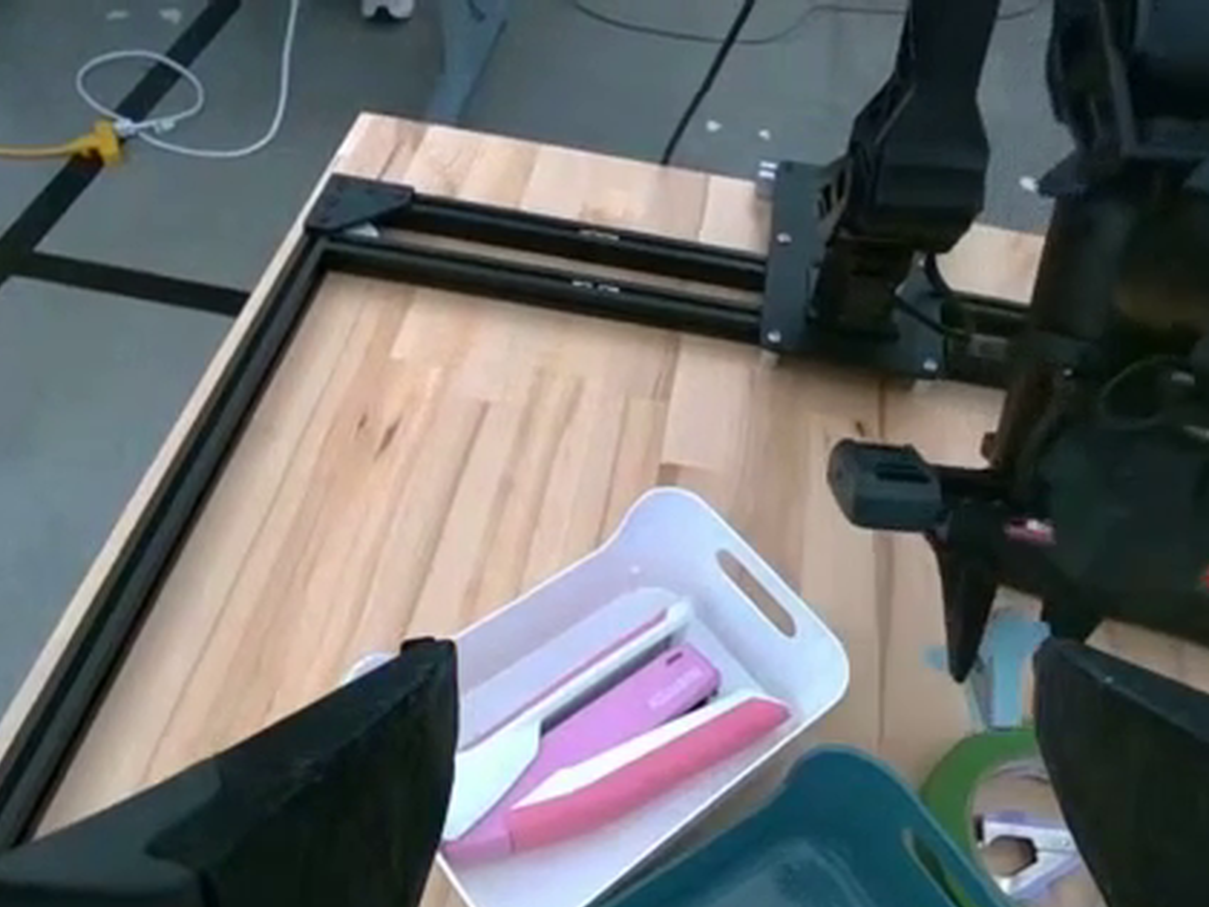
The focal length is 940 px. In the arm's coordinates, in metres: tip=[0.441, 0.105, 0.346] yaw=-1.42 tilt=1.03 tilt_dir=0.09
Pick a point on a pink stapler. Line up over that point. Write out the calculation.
Pink stapler: at (623, 755)
Where the gripper would land: below the picture
Gap right in the picture ≈ -0.004 m
Gap up in the picture ≈ 0.135 m
Picture right, in the arm's axes = (cos(yaw), sin(yaw)) = (cos(-1.42), sin(-1.42)) = (0.150, -0.989)
Picture up, in the arm's axes = (-sin(yaw), cos(yaw)) = (0.989, 0.150)
Move = gap right · picture right + gap up · picture up = -0.004 · (0.150, -0.989) + 0.135 · (0.989, 0.150) = (0.133, 0.024) m
Target = tip + move = (0.441, 0.105) + (0.133, 0.024) = (0.574, 0.129) m
Distance to move = √(0.133² + 0.024²) = 0.135 m
Already lined up (within 0.02 m)? 0.135 ≥ 0.02, so no
